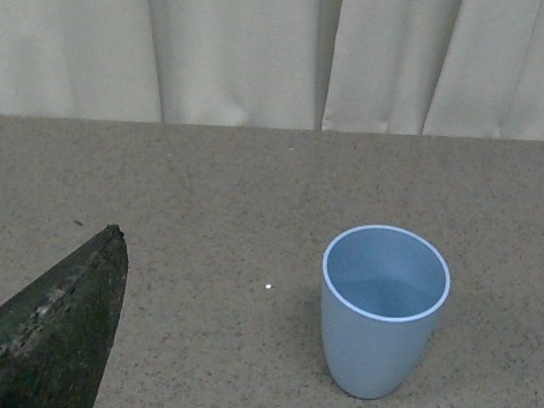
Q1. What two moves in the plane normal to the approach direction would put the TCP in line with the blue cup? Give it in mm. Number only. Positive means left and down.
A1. [-55, +214]

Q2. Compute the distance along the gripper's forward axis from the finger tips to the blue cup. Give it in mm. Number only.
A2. 207

